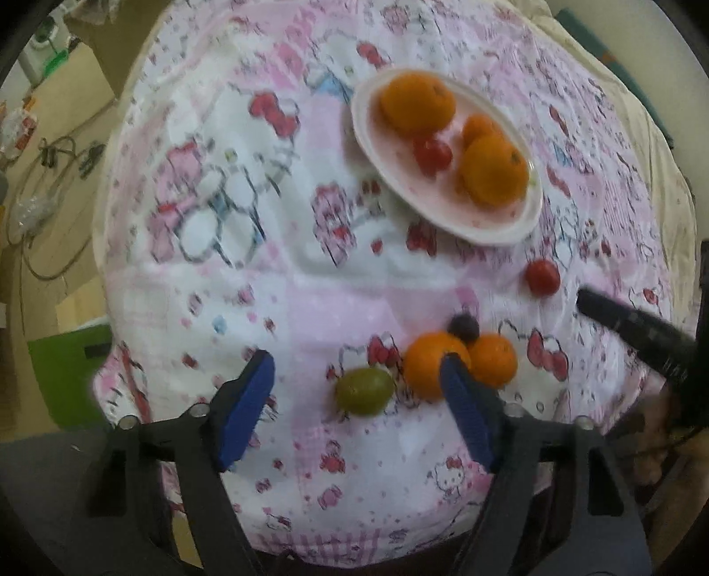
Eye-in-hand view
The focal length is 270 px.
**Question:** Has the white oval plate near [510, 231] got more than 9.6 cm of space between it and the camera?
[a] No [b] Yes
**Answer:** [b] Yes

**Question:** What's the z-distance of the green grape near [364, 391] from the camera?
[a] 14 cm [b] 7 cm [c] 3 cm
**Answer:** [a] 14 cm

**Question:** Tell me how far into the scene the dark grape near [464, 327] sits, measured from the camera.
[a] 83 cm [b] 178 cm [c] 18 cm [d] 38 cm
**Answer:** [c] 18 cm

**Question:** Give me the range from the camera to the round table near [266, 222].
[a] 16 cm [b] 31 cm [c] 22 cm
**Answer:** [a] 16 cm

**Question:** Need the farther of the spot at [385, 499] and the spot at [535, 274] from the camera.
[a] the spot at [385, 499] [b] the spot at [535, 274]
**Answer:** [b] the spot at [535, 274]

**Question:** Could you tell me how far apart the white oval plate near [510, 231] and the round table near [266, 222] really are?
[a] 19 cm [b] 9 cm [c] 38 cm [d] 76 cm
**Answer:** [a] 19 cm

